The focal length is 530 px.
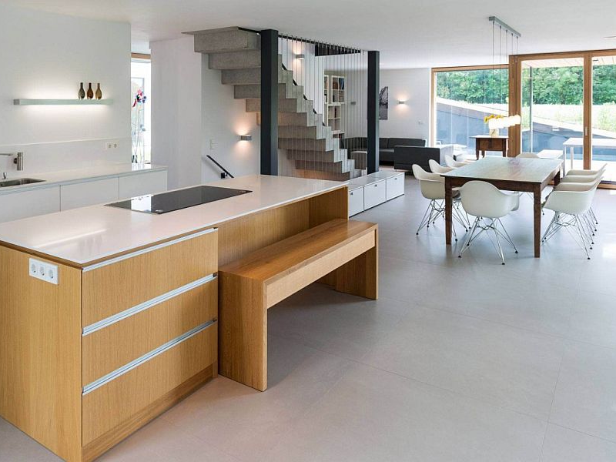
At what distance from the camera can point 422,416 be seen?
2696mm

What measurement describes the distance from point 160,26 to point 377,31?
2.89 metres

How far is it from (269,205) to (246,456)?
61.4 inches

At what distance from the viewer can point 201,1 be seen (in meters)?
5.13

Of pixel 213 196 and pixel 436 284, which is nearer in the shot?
pixel 213 196

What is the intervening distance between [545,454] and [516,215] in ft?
19.6

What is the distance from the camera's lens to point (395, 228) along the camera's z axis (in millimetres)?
6982

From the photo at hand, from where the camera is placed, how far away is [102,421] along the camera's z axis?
2379 millimetres

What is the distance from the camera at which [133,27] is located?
6705mm

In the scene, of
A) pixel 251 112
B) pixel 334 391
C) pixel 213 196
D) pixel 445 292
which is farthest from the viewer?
pixel 251 112

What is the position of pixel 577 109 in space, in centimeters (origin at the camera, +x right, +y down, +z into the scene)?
(529, -238, 1049)

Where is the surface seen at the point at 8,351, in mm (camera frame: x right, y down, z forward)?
(-1431, 575, 2533)

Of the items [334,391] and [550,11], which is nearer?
[334,391]

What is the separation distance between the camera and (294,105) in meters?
7.92

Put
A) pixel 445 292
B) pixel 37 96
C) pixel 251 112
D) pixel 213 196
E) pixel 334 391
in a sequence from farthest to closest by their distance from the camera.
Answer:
1. pixel 251 112
2. pixel 37 96
3. pixel 445 292
4. pixel 213 196
5. pixel 334 391

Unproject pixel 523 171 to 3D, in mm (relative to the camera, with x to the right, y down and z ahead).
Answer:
(2632, -727, 6500)

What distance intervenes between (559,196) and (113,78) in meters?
5.17

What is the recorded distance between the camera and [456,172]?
6.45m

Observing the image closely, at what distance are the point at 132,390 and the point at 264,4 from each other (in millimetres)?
4141

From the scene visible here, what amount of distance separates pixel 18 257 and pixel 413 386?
2.13m

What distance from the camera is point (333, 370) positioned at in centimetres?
319

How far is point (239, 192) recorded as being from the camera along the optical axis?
3.86m
